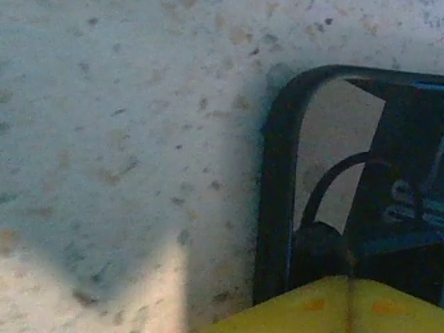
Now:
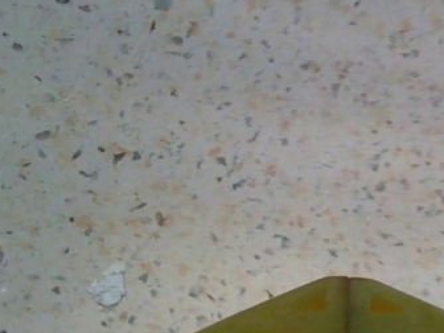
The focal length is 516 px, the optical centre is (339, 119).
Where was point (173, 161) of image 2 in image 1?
hidden
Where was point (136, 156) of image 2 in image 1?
hidden
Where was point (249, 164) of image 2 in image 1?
hidden
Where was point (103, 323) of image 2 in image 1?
out of view
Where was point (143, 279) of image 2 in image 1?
out of view
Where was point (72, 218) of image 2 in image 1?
out of view
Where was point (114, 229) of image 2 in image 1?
out of view
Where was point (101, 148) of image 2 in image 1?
hidden
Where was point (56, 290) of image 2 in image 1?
out of view
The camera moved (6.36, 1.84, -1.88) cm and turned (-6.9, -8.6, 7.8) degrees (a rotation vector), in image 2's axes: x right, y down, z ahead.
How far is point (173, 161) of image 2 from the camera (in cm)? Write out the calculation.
Match in image 1: hidden, so can't triangulate
Depth ≈ 13.1 cm
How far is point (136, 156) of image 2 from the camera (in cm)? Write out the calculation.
Match in image 1: hidden, so can't triangulate
Depth ≈ 12.6 cm
